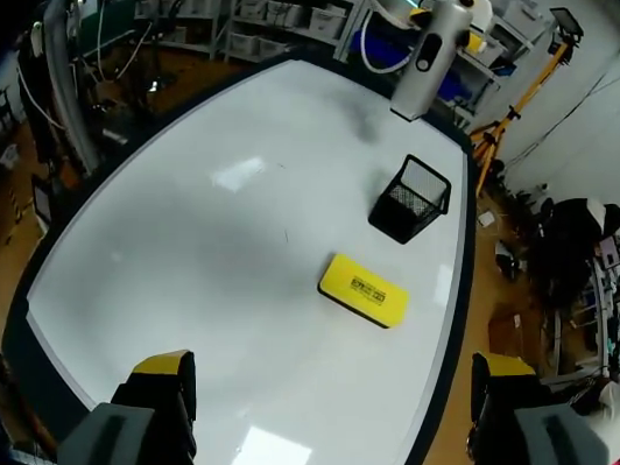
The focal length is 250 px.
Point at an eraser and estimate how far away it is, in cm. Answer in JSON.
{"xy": [363, 293], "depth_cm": 28.5}
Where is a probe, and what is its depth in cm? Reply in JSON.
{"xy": [427, 53], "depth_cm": 20.9}
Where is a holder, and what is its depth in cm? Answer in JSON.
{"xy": [409, 198], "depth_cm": 30.2}
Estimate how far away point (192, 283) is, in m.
0.252
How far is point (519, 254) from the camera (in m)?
1.781
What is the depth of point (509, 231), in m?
1.920
